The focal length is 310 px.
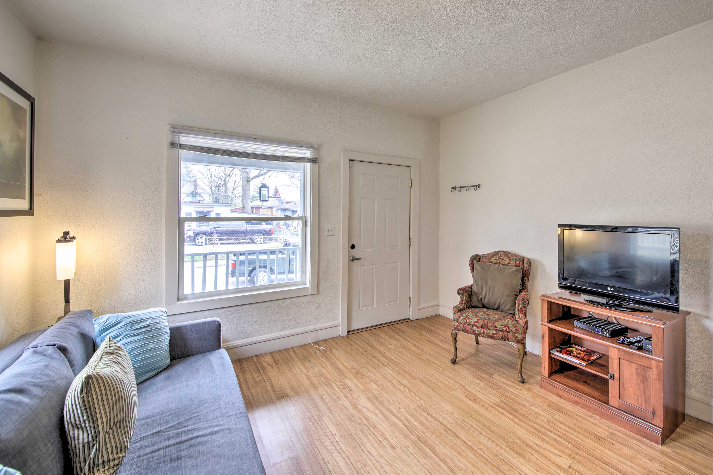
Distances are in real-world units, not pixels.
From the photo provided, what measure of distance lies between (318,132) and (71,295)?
2.44m

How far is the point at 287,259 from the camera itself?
316 centimetres

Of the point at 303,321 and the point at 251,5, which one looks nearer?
the point at 251,5

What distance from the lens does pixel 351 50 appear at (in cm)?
236

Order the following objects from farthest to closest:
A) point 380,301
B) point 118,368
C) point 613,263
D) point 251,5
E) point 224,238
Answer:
point 380,301 > point 224,238 > point 613,263 > point 251,5 > point 118,368

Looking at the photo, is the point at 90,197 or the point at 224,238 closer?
the point at 90,197

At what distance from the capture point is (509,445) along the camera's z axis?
1801mm

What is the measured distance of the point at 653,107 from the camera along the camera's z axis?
223 cm

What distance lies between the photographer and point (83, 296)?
229 cm

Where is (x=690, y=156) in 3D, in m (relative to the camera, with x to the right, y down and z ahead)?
(2.24, -0.54, 2.08)

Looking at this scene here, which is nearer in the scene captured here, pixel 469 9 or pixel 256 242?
pixel 469 9

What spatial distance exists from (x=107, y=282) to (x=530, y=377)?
3.44m

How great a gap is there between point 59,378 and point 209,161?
196 centimetres

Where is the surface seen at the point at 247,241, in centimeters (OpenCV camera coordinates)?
(-102, 4, 293)

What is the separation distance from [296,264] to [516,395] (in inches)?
87.3

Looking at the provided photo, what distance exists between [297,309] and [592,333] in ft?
8.04

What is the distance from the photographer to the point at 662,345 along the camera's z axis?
5.91 feet

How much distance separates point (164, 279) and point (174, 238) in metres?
0.35

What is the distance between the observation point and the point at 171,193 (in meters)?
2.54

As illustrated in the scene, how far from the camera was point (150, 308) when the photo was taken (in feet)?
7.75

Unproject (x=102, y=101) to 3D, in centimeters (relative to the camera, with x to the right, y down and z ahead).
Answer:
(-190, -102, 232)

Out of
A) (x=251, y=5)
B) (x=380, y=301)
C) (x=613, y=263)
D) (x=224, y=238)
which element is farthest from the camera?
(x=380, y=301)

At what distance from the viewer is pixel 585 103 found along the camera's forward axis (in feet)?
8.50
